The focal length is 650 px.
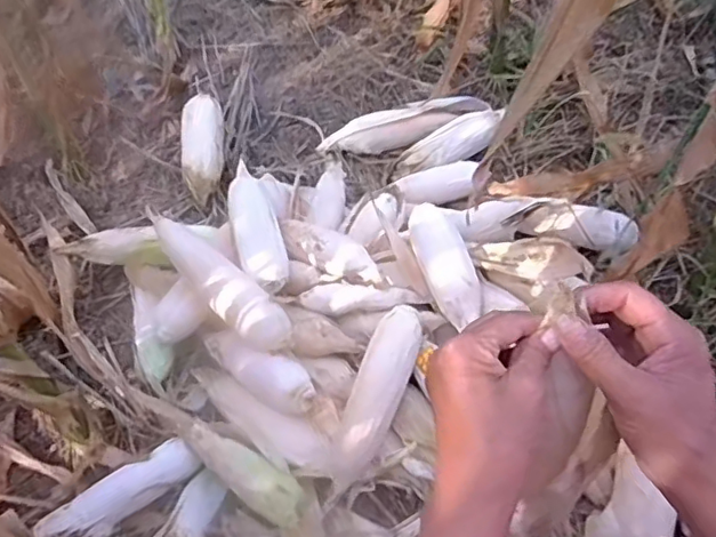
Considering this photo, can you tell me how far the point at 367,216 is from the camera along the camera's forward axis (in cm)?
92.7

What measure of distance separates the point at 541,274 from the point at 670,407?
0.454 m

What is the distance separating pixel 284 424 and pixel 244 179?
0.359 metres

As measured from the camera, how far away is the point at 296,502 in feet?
2.457

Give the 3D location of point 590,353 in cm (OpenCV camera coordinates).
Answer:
(13.5, 4.9, 37.5)

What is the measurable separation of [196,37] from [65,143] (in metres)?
0.400

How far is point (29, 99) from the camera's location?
1.074 metres

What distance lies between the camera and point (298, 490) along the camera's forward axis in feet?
2.473

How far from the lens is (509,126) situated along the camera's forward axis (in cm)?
75.7

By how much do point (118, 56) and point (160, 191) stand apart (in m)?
0.421

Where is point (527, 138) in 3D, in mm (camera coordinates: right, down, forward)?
(290, -222, 1109)

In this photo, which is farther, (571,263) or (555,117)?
(555,117)

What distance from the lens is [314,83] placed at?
1.278 metres

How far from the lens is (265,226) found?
0.901m

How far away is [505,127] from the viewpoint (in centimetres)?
75.5

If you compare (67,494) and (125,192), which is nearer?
(67,494)

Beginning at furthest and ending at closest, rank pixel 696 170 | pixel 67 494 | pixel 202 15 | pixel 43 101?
pixel 202 15 → pixel 43 101 → pixel 67 494 → pixel 696 170

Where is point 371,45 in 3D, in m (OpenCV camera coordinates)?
(0.028, -0.456, 1.319)

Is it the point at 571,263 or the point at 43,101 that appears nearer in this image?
the point at 571,263

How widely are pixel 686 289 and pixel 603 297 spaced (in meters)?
0.502

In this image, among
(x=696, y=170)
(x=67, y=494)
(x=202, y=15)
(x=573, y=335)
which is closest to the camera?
(x=573, y=335)

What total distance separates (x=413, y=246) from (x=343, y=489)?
334 mm

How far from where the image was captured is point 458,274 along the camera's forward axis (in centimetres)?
81.5
